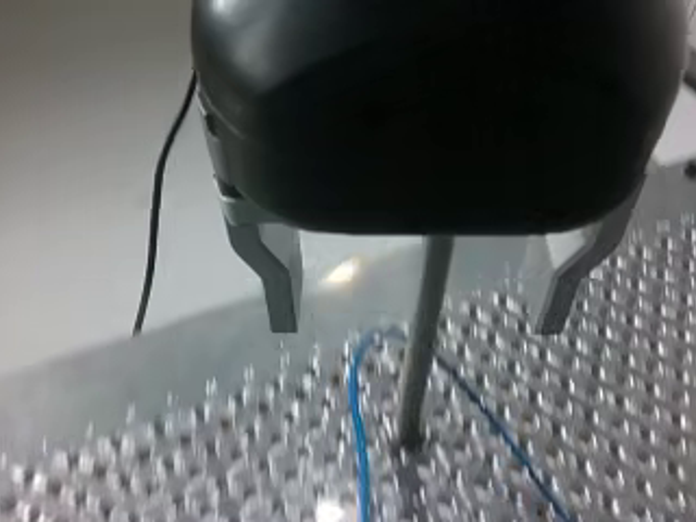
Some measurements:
Q: When you look at this photo, can you tell me which of the two, the spot at pixel (314, 309) or the spot at pixel (151, 436), is positioned farther away from the camera that took it? Tell me briefly.
A: The spot at pixel (314, 309) sits farther back.
Q: Using depth, how far is the spot at pixel (227, 351) from the spot at pixel (427, 307)? Round it. Tell me briefly.
A: It comes to 0.15 meters.
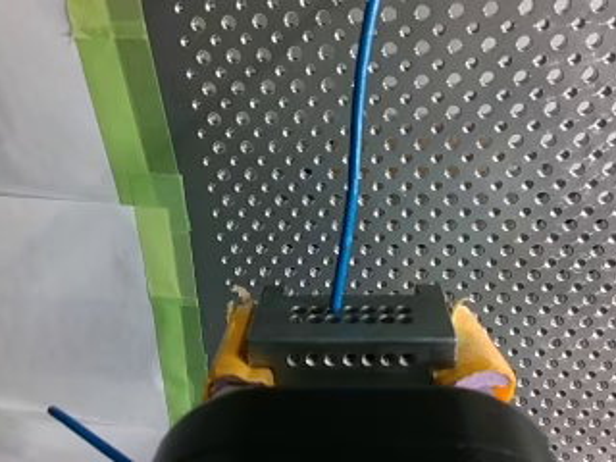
Q: Using depth, how far is the spot at pixel (247, 122) from the spot at pixel (591, 49)? Round it. Tell me briefly.
A: It comes to 0.22 meters.
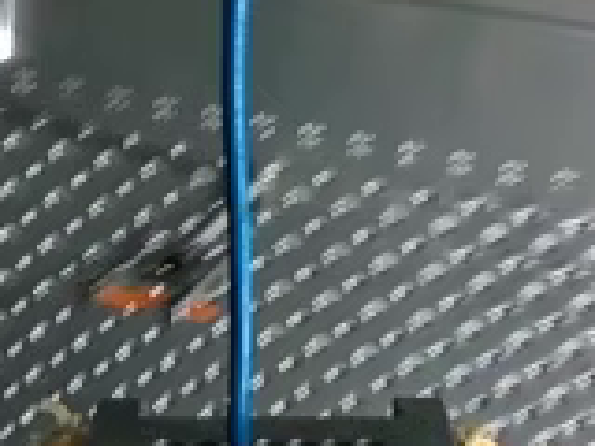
Q: Using depth, how far is the spot at pixel (444, 206) from the spot at pixel (407, 176)? Round it. Tell me briefly.
A: It comes to 0.02 meters.
